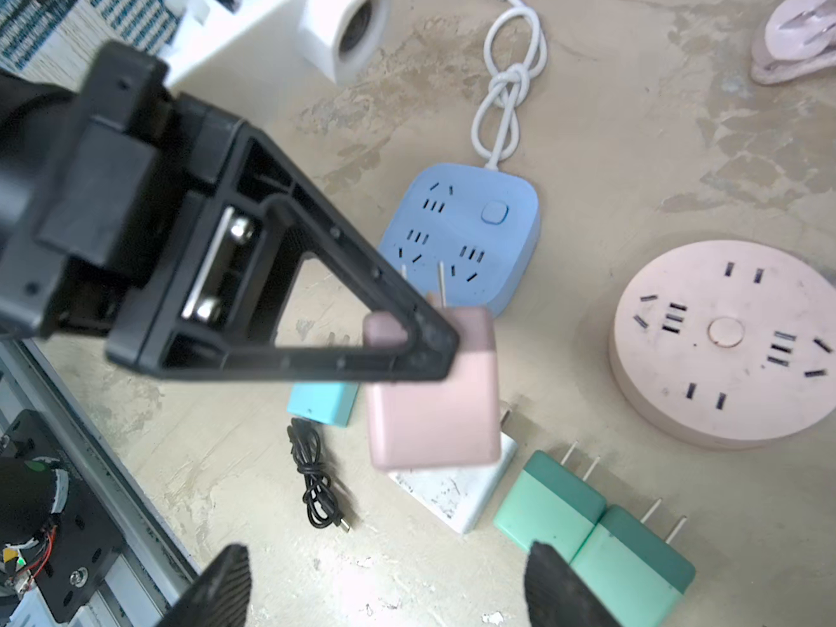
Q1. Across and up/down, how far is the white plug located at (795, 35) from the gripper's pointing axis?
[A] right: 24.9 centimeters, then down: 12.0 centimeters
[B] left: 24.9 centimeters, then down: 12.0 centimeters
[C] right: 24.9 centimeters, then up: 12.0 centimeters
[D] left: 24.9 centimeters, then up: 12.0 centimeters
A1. [C]

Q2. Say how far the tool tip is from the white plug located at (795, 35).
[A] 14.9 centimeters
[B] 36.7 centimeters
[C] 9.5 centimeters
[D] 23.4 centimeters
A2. [B]

